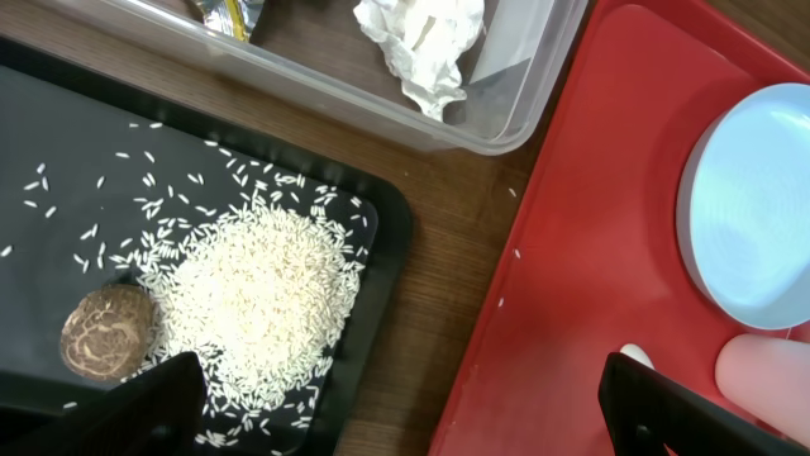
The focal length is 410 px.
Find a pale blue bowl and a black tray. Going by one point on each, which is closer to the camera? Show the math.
Pale blue bowl: pixel (743, 194), depth: about 31.8 cm
Black tray: pixel (41, 385), depth: about 21.2 cm
Comparison: 21.2 < 31.8
Answer: black tray
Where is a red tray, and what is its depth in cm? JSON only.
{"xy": [598, 291], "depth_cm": 29.4}
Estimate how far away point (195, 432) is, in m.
0.092
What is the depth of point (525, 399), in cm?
28.6
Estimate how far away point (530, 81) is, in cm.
17.3
